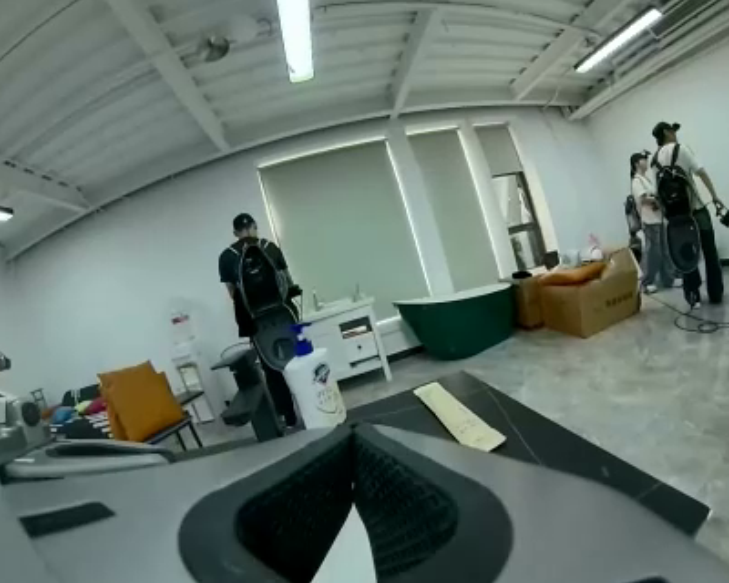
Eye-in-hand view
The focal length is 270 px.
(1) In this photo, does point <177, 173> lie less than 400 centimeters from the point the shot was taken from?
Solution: Yes.
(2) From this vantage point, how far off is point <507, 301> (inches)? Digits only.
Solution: 103.5
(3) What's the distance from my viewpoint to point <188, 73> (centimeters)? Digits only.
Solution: 161.4
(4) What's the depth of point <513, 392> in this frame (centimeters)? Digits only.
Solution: 172.7
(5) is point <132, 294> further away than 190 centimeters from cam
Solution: Yes.
